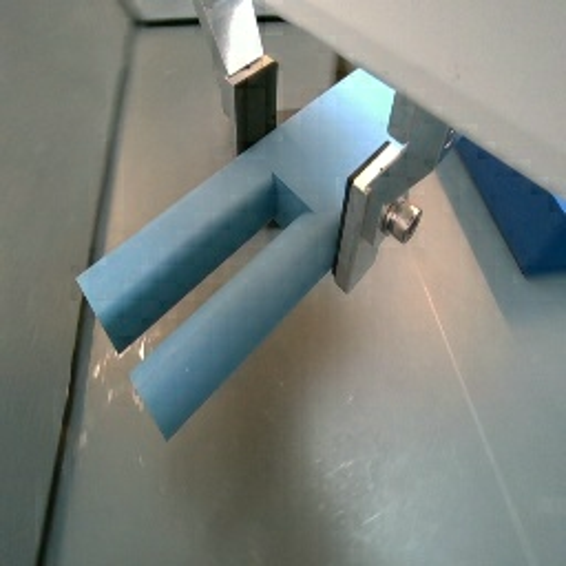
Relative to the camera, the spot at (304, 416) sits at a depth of 8.4 in.
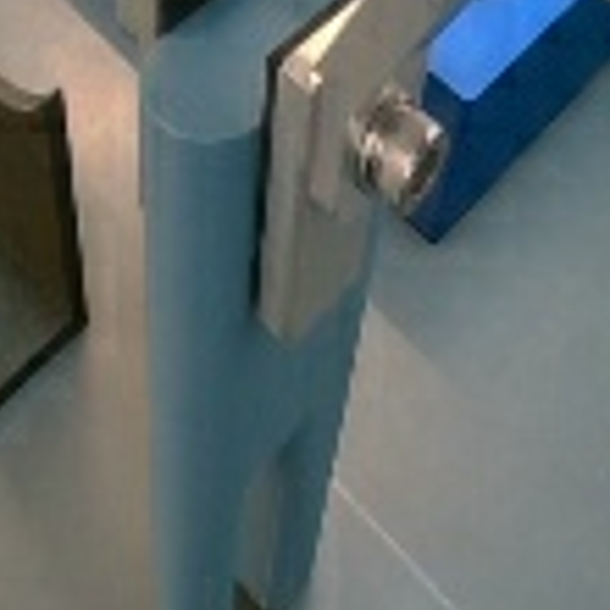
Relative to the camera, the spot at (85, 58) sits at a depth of 14.0 in.
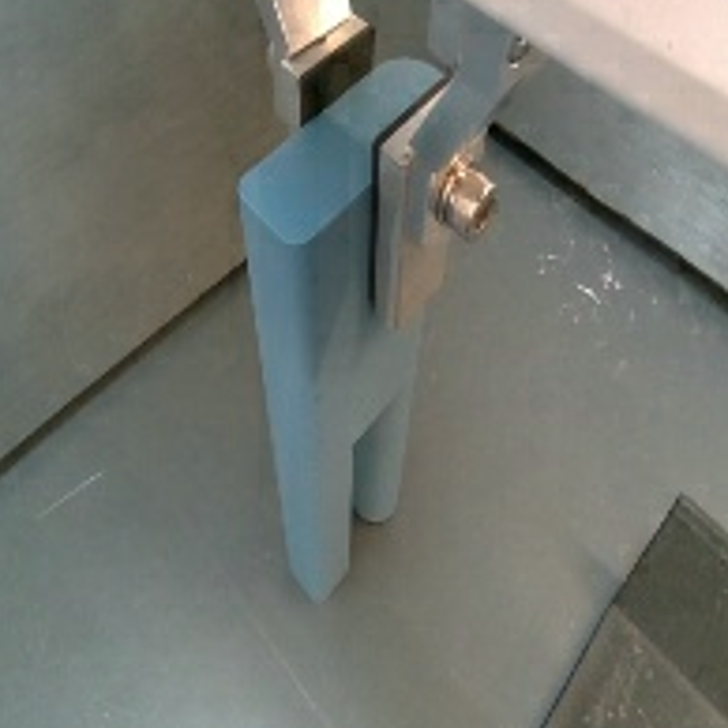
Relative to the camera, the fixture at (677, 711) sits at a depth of 8.3 in.
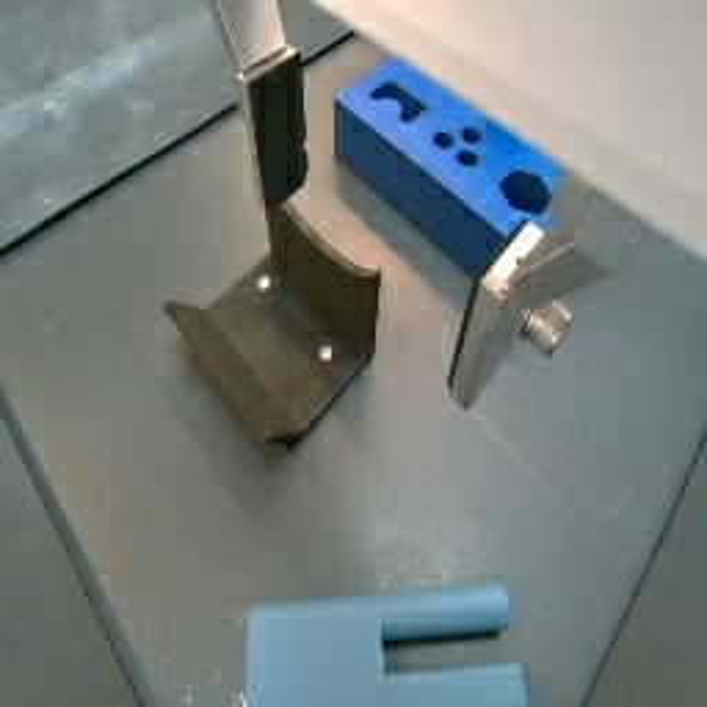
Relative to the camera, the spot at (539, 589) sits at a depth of 10.6 in.
